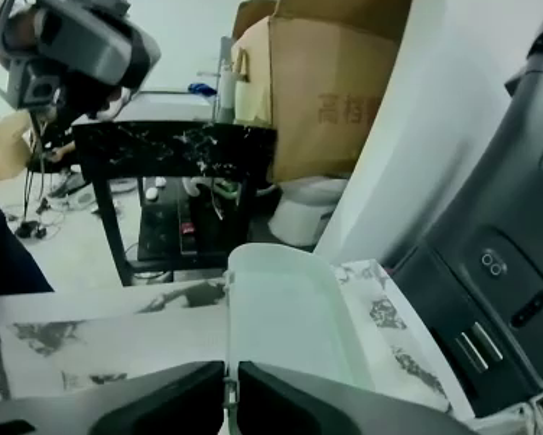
Operator: the depth at the marble sink @ column 85, row 343? Roughly is fine.
Robot: About 11 cm from the camera.
Operator: Would you say the spot at column 93, row 127 sits under 20 cm away from the camera?
Robot: no
Operator: Using depth, how far is the spot at column 93, row 127 from the marble sink @ column 85, row 343? Roughly is fine.
Robot: Around 48 cm.
Operator: What's the straight distance from the spot at column 223, row 211 over to the spot at column 423, row 377? Roughly is fine.
Robot: Roughly 100 cm.
